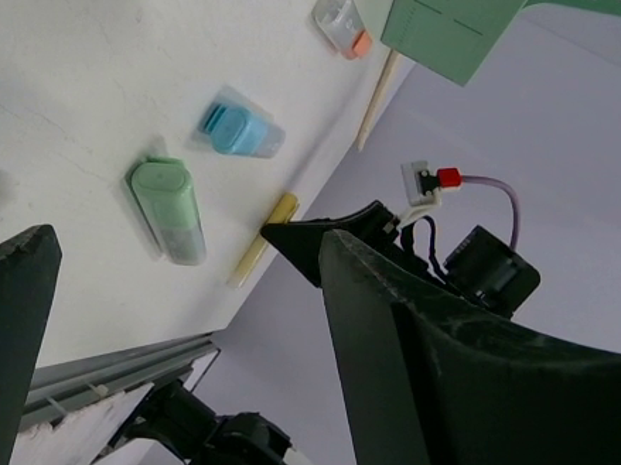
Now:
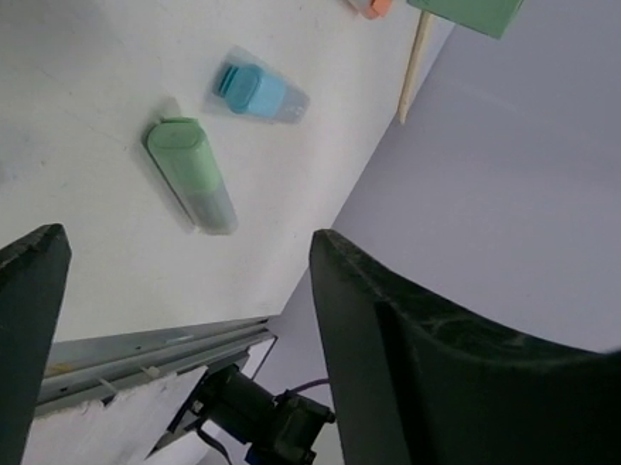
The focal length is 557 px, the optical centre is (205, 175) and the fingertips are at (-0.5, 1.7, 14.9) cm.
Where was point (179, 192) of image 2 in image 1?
[155, 226]
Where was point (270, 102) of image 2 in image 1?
[253, 142]
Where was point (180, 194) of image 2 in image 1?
[155, 228]
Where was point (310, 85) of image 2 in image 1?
[287, 121]
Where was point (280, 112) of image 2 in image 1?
[259, 149]
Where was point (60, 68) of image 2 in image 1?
[59, 114]
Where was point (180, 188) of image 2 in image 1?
[156, 223]
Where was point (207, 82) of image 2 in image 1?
[194, 121]
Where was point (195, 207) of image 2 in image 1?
[168, 240]
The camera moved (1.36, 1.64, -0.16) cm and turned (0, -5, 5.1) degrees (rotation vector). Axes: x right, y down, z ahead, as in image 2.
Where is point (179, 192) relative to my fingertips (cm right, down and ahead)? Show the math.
Match in image 1: (155, 226)
Lens distortion: small
Without the rotation = (155, 226) rotated by (0, 5, -5.1) degrees = (208, 228)
Parallax in y = 228 - 192 = 36 px
Pixels from centre = 228 - 175 = 53 px
Depth = (focal length · move down - pixels from centre · move ahead) / parallax = (557 · 1.64 - 53 · (-0.16)) / 36 = (913.48 - (-8.48)) / 36 = 921.96 / 36 = 25.6 cm
Right of the camera = (x - centre x) · depth / focal length = (179 - 205) · 25.6 / 557 = -1.2 cm
Down from the camera = (y - centre y) · depth / focal length = (192 - 175) · 25.6 / 557 = 0.8 cm
From the fingertips = (right, down, depth) - fingertips = (-1.2, 0.8, 25.6) - (-0.5, 1.7, 14.9) = (-0.7, -0.9, 10.7) cm
Between the fingers? no
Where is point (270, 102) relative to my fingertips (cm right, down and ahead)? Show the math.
Match in image 1: (253, 142)
Lens distortion: small
Without the rotation = (253, 142) rotated by (0, 5, -5.1) degrees = (299, 135)
Parallax in y = 135 - 102 = 33 px
Pixels from centre = 135 - 175 = -40 px
Depth = (focal length · move down - pixels from centre · move ahead) / parallax = (557 · 1.64 - (-40) · (-0.16)) / 33 = (913.48 - 6.4) / 33 = 907.08 / 33 = 27.5 cm
Right of the camera = (x - centre x) · depth / focal length = (270 - 205) · 27.5 / 557 = 3.2 cm
Down from the camera = (y - centre y) · depth / focal length = (102 - 175) · 27.5 / 557 = -3.6 cm
From the fingertips = (right, down, depth) - fingertips = (3.2, -3.6, 27.5) - (-0.5, 1.7, 14.9) = (3.7, -5.3, 12.6) cm
Between the fingers? no
